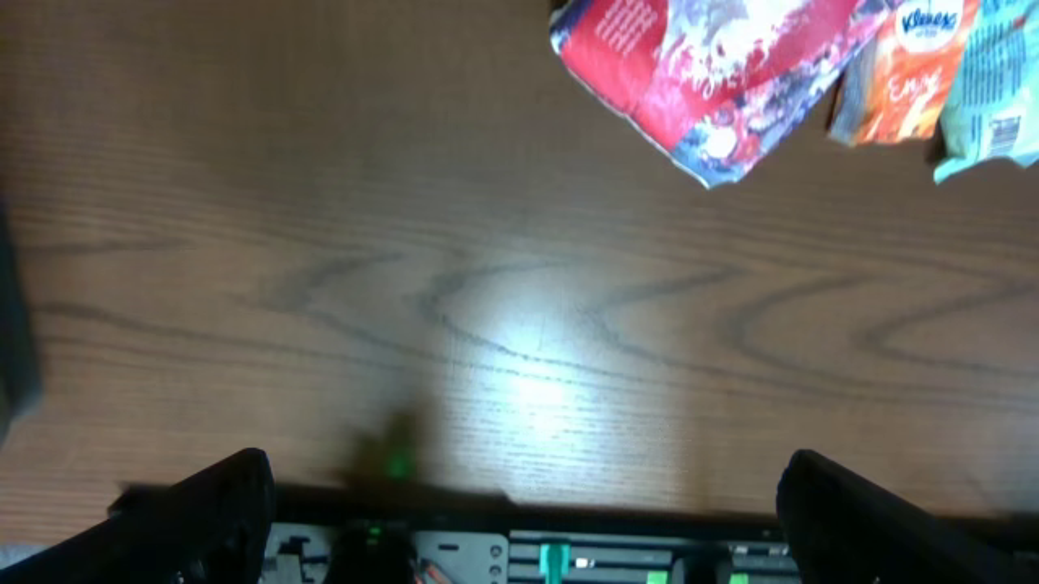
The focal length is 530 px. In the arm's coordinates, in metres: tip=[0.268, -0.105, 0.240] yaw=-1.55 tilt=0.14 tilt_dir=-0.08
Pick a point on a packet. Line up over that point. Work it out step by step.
Packet: at (900, 75)
Where the gripper would land: (516, 221)
Gap right in the image ≈ 0.196 m
Gap up in the image ≈ 0.086 m
Image right, in the arm's axes = (cos(yaw), sin(yaw)) = (cos(-1.55), sin(-1.55)) = (0.021, -1.000)
Image up, in the arm's axes = (-sin(yaw), cos(yaw)) = (1.000, 0.021)
Move = gap right × image right + gap up × image up = 0.196 × (0.021, -1.000) + 0.086 × (1.000, 0.021) = (0.090, -0.194) m
Goal = tip + move = (0.268, -0.105) + (0.090, -0.194) = (0.358, -0.299) m
Distance to move = √(0.090² + (-0.194)²) = 0.214 m
Already lined up (within 0.02 m)? 0.214 ≥ 0.02, so no
